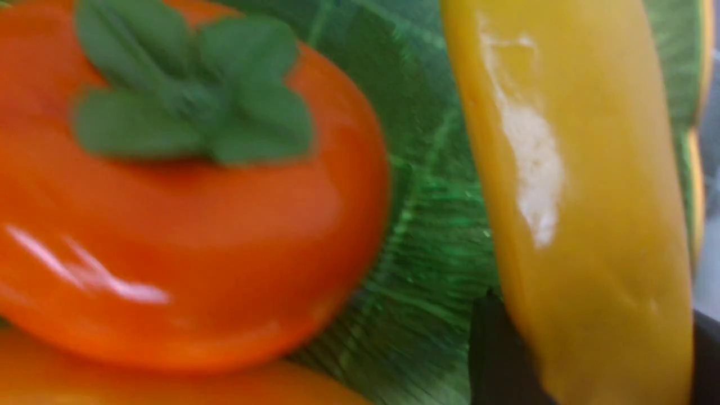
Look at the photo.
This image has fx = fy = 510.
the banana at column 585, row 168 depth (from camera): 3.3 in
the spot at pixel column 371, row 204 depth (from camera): 3.8 in
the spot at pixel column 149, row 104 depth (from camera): 3.2 in
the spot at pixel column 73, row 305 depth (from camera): 3.0 in
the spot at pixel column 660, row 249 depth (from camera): 3.4 in
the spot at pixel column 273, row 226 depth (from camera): 3.3 in
